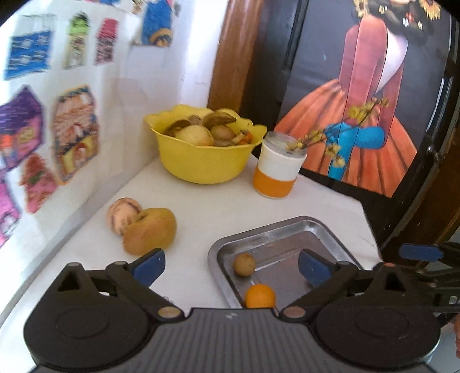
Suppose the white-and-orange cup stays put and the striped round fruit located at <123, 211> gets nudged toward it. Seen from the camera, does the striped round fruit located at <123, 211> slide left or right?
=> right
Imagine wiping the image blank with a sideways stroke beginning at the right border. Does the striped round fruit located at <123, 211> vanish ahead of the centre point?
=> no
If the striped round fruit located at <123, 211> and the white-and-orange cup were lined up directly in front of the lens without changing how far each is from it, which would be at least partly hidden, the white-and-orange cup or the striped round fruit located at <123, 211>?
=> the white-and-orange cup
